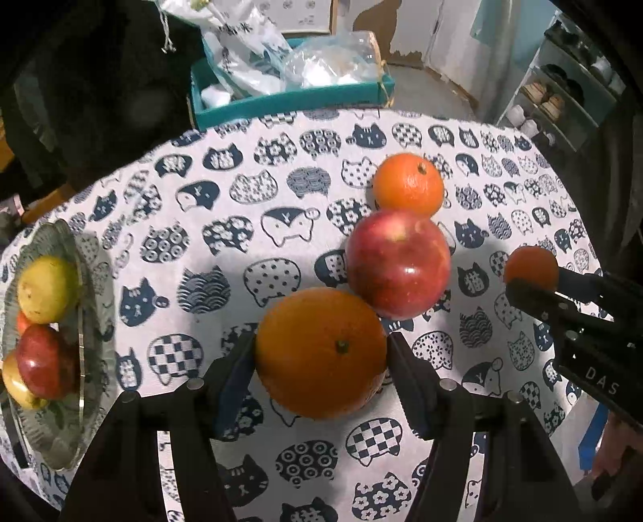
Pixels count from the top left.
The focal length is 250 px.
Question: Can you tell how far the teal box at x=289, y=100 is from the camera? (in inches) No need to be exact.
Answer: 12 inches

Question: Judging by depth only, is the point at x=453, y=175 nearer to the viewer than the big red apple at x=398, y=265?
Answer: no

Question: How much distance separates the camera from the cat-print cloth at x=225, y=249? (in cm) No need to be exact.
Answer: 18 centimetres

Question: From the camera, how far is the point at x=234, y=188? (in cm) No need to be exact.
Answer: 20 centimetres

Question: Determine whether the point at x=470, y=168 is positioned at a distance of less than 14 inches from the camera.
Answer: yes

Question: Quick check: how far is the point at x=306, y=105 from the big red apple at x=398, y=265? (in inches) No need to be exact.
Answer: 13 inches

